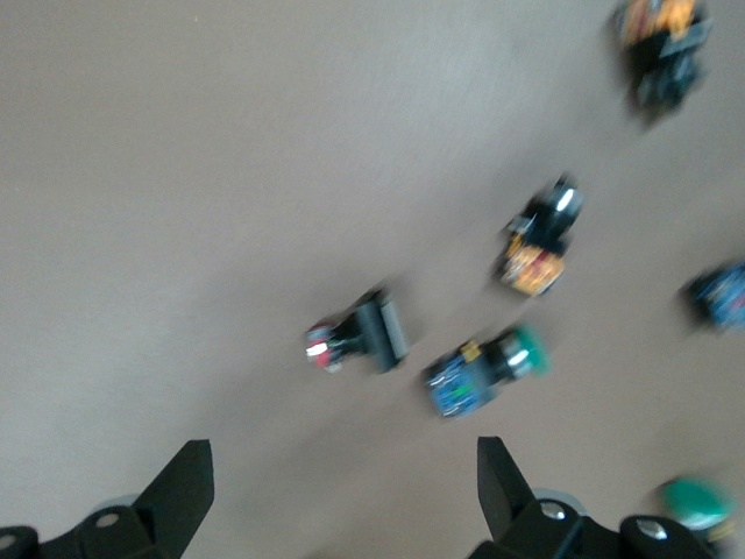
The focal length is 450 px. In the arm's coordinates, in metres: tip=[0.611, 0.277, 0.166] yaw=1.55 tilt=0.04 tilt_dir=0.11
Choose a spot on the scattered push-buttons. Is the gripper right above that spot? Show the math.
Scattered push-buttons: pixel (356, 331)
Spot straight below the gripper: (355, 338)
Gap right in the picture ≈ 0.000 m
Gap up in the picture ≈ 0.005 m
Picture right, in the arm's axes = (cos(yaw), sin(yaw)) = (cos(1.55), sin(1.55)) = (0.021, 1.000)
Picture up, in the arm's axes = (-sin(yaw), cos(yaw)) = (-1.000, 0.021)
Move = gap right × picture right + gap up × picture up = 0.000 × (0.021, 1.000) + 0.005 × (-1.000, 0.021) = (-0.005, 0.000) m
Goal = tip + move = (0.611, 0.277) + (-0.005, 0.000) = (0.606, 0.277) m
Distance to move = √((-0.005)² + 0.000²) = 0.005 m
Lined up (within 0.02 m)? 0.005 < 0.02, so yes
